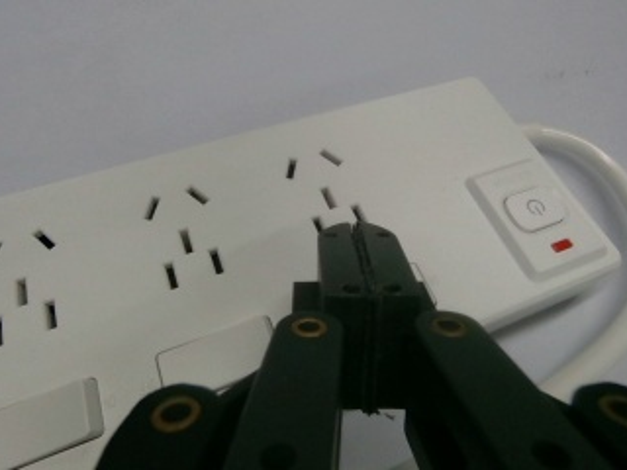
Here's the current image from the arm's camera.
1. Let me know the depth of the white power strip at pixel (191, 243). Report lengths in cm. A rough figure will do.
I'd say 12 centimetres.
2. What depth does the camera see the spot at pixel (189, 326) at, in cm? A rough figure will do.
Its depth is about 11 centimetres.
3. I'd like to know the distance between the spot at pixel (592, 194) and the spot at pixel (253, 253). Report lengths in cm. A rough figure will do.
Roughly 14 centimetres.
4. Is the spot at pixel (592, 194) nearer the camera than the spot at pixel (240, 232), or is it the reverse?
The spot at pixel (240, 232) is closer to the camera.
5. Estimate depth: the spot at pixel (34, 416). Report lengths in cm. A rough figure will do.
That's 10 centimetres.
6. Tell me the distance between the spot at pixel (34, 416) and the white power strip at pixel (191, 243). Report lengths in cm. A rough figure will do.
I get 5 centimetres.
7. If you measured straight from the spot at pixel (240, 232) to the spot at pixel (147, 331) with a ruler, what would you get, in cm? A rough figure will do.
4 centimetres or so.
8. Depth to the spot at pixel (253, 253), please. Report lengths in cm. A rough figure will do.
Maybe 12 centimetres.
